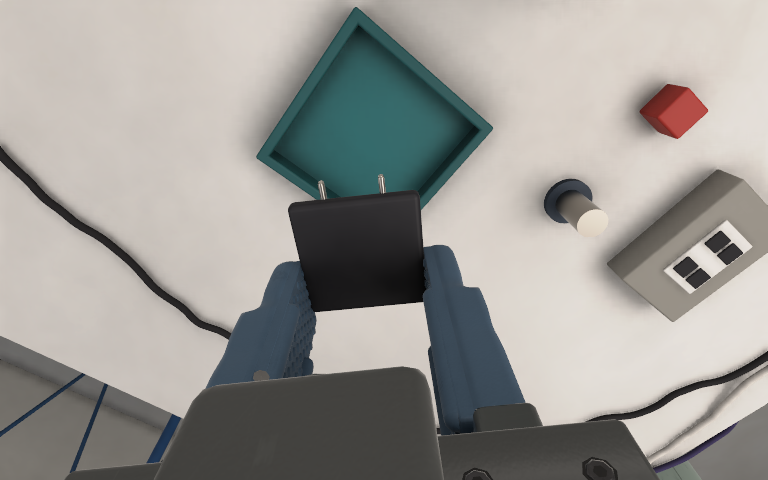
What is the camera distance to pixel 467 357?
0.097 metres

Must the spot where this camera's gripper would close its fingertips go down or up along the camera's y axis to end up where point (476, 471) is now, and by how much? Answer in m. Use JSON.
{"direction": "down", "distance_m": 0.018}

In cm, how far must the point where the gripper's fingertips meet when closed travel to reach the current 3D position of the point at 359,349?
30.3

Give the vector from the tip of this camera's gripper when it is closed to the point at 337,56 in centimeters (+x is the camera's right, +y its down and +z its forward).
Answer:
(-2.8, -15.1, 14.5)

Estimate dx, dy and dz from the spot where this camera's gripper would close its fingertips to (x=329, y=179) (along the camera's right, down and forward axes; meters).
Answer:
(-0.039, -0.068, 0.191)

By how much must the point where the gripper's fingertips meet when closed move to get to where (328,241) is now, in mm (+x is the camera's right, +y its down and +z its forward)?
(-13, -16, -16)

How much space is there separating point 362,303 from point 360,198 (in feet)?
0.135

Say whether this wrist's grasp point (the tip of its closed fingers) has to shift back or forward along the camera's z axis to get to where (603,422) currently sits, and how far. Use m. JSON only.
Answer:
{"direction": "back", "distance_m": 0.089}

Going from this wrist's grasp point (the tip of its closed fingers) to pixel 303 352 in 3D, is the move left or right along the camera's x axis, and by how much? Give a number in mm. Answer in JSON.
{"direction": "left", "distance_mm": 20}

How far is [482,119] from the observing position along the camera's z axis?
1.011 feet

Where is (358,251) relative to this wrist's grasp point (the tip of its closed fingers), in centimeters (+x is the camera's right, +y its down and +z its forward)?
(-0.3, -1.3, -1.4)

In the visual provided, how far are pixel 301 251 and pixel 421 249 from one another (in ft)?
0.136

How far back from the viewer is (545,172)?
357 millimetres

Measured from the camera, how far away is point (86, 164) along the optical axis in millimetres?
347

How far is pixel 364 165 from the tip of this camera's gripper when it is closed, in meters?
0.202

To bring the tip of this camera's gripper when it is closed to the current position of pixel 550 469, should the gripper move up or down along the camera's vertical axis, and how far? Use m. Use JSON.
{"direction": "down", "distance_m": 0.017}

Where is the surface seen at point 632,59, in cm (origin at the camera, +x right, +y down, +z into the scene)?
(19.0, -13.8, 31.7)

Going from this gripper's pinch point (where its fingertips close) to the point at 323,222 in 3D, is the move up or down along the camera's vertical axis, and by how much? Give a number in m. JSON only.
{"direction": "up", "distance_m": 0.023}

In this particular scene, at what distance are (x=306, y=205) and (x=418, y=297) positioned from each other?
5.3cm

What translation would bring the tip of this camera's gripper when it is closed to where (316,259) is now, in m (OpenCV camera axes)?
(-0.017, -0.010, -0.013)
